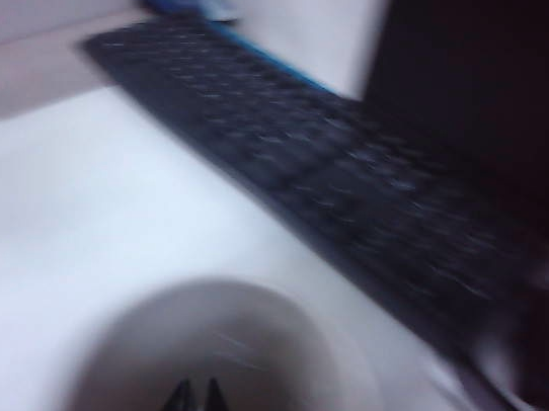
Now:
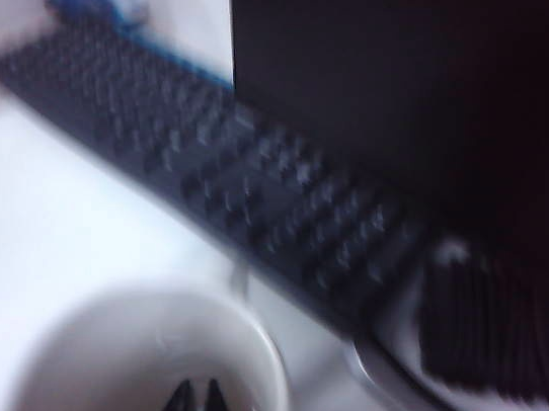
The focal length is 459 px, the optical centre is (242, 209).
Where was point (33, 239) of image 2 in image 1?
[121, 210]
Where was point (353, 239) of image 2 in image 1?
[458, 255]
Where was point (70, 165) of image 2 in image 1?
[159, 144]
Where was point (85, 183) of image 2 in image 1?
[173, 164]
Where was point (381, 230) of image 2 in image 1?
[488, 250]
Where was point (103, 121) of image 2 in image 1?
[198, 106]
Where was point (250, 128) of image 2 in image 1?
[347, 130]
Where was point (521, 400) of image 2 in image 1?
out of view
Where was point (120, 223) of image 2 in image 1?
[207, 207]
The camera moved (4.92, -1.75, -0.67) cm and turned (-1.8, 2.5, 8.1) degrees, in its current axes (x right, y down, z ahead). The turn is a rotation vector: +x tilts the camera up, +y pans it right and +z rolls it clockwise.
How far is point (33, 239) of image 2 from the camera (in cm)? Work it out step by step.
Match in image 1: (121, 210)
Lens distortion: small
Without the rotation = (121, 210) rotated by (1.8, -2.5, -8.1) degrees = (100, 214)
Disparity in x = 100 − 33 = 67 px
Pixels from centre = 100 − 242 = -142 px
Depth = (focal length × move right − pixels from centre × move ahead) / disparity = (459 × 4.92 − (-142) × (-0.67)) / 67 = (2258.28 − 95.14) / 67 = 2163.14 / 67 = 32.3 cm
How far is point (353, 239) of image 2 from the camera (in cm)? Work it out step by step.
Match in image 1: (458, 255)
Lens distortion: small
Without the rotation = (458, 255) rotated by (1.8, -2.5, -8.1) degrees = (437, 211)
Disparity in x = 437 − 353 = 84 px
Pixels from centre = 437 − 242 = 195 px
Depth = (focal length × move right − pixels from centre × move ahead) / disparity = (459 × 4.92 − 195 × (-0.67)) / 84 = (2258.28 − (-130.65)) / 84 = 2388.93 / 84 = 28.4 cm
